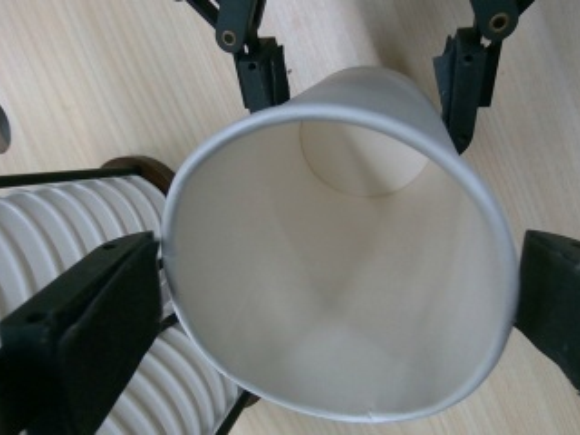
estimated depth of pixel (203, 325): 9.6 centimetres
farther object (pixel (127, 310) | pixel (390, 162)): Pixel (390, 162)
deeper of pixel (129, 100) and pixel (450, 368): Pixel (129, 100)
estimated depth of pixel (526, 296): 7.7 centimetres
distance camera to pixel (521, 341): 20.3 centimetres
